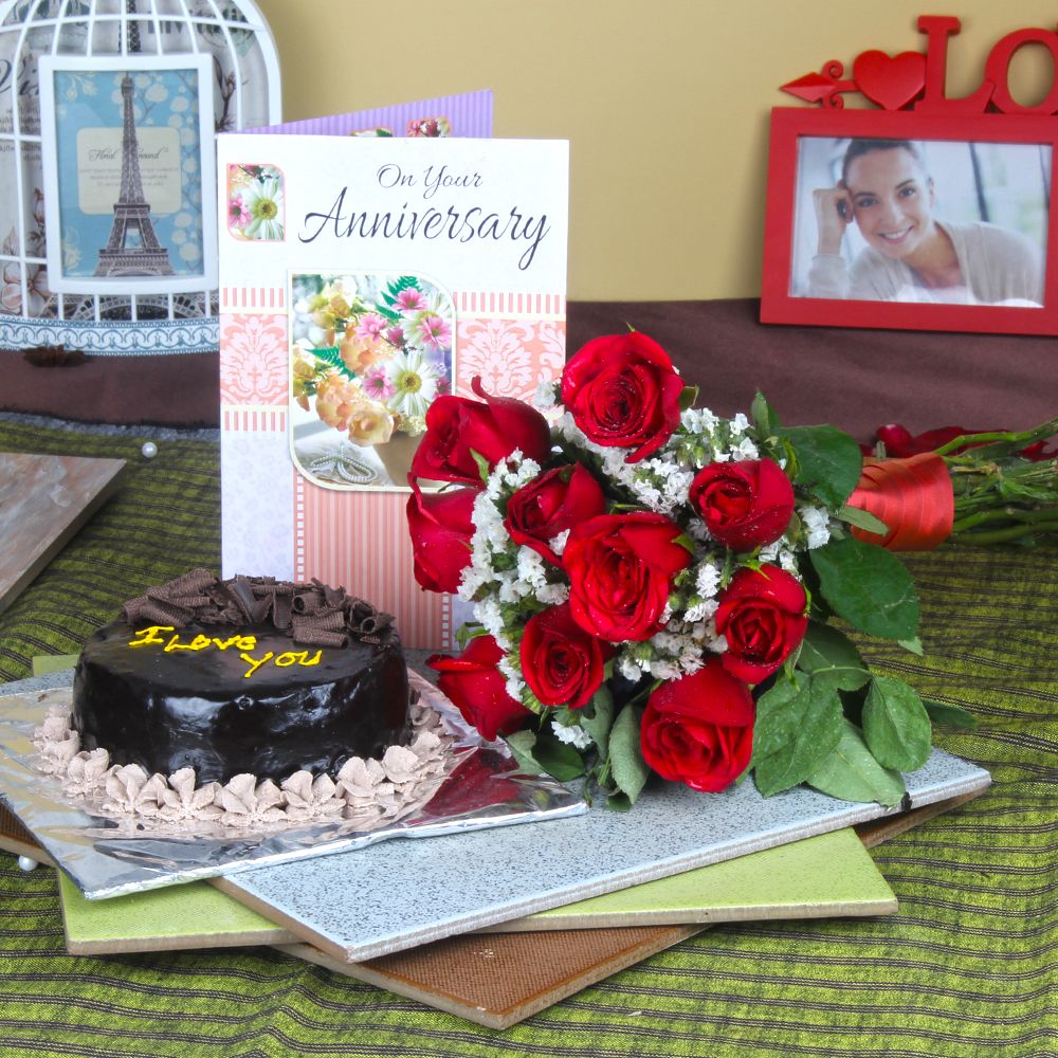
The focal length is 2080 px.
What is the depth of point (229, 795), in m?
0.901
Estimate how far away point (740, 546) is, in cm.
88.0
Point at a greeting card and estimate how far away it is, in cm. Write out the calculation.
Position in the image: (370, 335)
Edges: (294, 577), (438, 124)
Span in pixels = sqrt((438 - 294)**2 + (577 - 124)**2) = 475 px
True span ~ 24.8 cm
Distance = focal length * true span / span in pixels = 2080 * 24.8 / 475 = 108.6 cm
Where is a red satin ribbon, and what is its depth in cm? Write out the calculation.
Position in the image: (907, 502)
Edges: (860, 476), (950, 525)
Span in pixels = sqrt((950 - 860)**2 + (525 - 476)**2) = 102 px
True span ~ 5.8 cm
Distance = focal length * true span / span in pixels = 2080 * 5.8 / 102 = 118.3 cm
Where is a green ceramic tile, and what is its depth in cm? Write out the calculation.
Position in the image: (743, 892)
Edges: (486, 930), (879, 873)
Span in pixels = sqrt((879 - 486)**2 + (930 - 873)**2) = 397 px
True span ~ 16.7 cm
Distance = focal length * true span / span in pixels = 2080 * 16.7 / 397 = 87.5 cm
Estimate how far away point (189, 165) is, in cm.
146.8
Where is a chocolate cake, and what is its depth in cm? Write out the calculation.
Position in the image: (241, 681)
Edges: (76, 685), (406, 675)
Span in pixels = sqrt((406 - 76)**2 + (685 - 675)**2) = 330 px
True span ~ 14.9 cm
Distance = focal length * true span / span in pixels = 2080 * 14.9 / 330 = 93.9 cm
